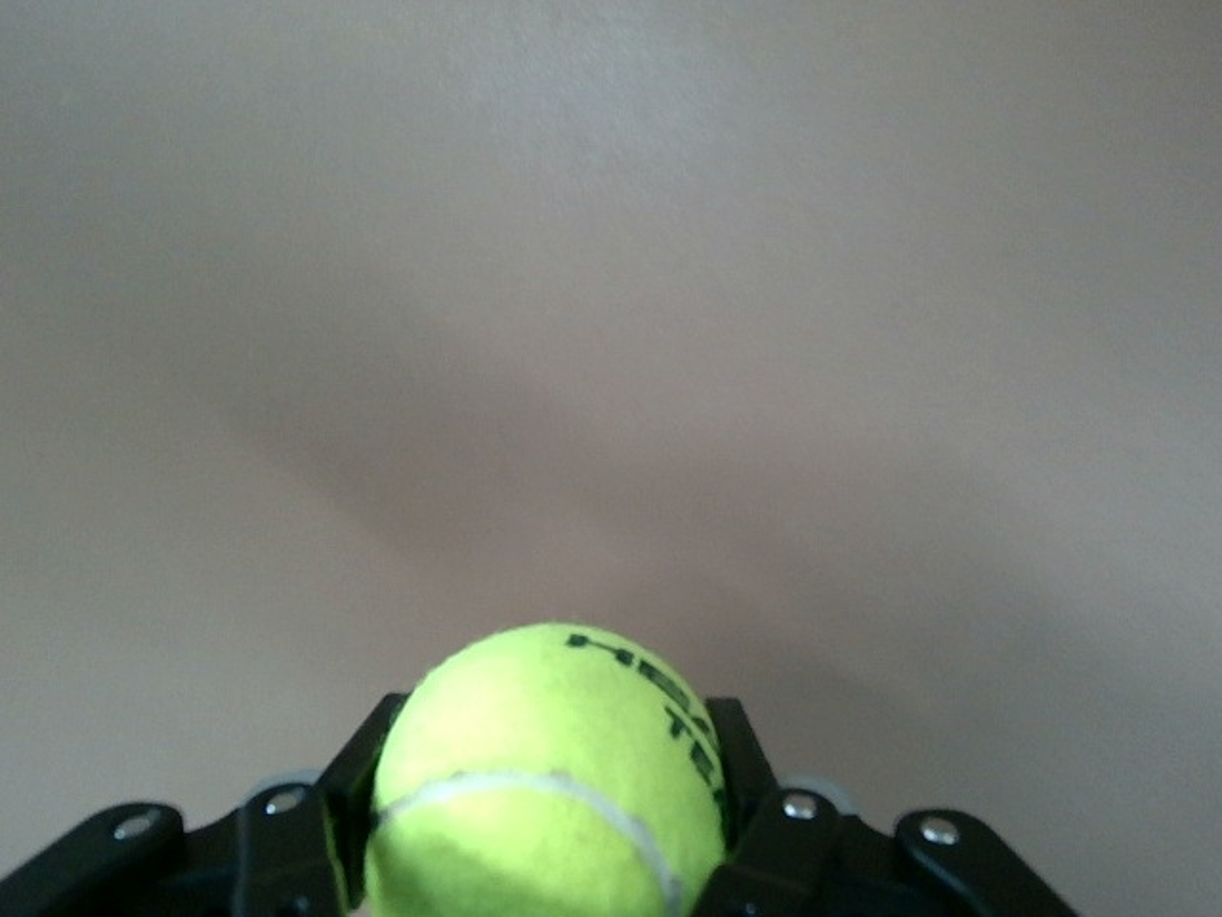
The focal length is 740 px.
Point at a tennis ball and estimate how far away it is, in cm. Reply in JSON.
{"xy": [548, 784], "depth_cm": 11.4}
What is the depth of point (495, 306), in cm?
24.1
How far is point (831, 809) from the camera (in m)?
0.11
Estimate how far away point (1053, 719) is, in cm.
23.0
